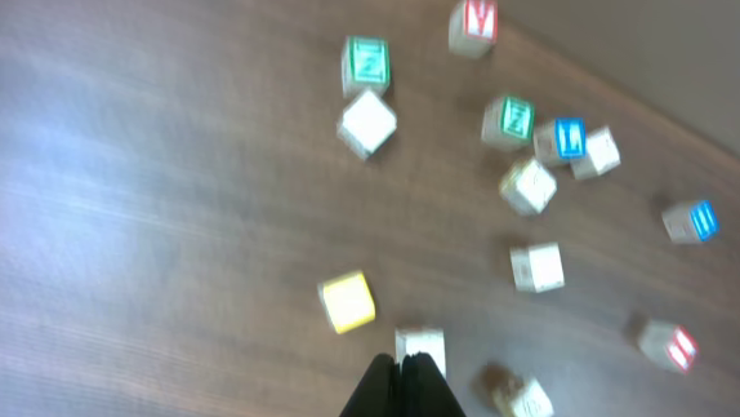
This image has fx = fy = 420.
open gripper how much for the yellow-faced cube @ (343, 292)?
Answer:
3.0 centimetres
Tell which is farther away: the yellow-faced cube @ (343, 292) or the baseball-picture cube @ (472, 31).
1) the baseball-picture cube 2) the yellow-faced cube
Answer:
1)
In this picture, how far from the camera is the pale wooden cube @ (366, 127)?
1) 15.5 centimetres 2) 29.7 centimetres
Answer:
2)
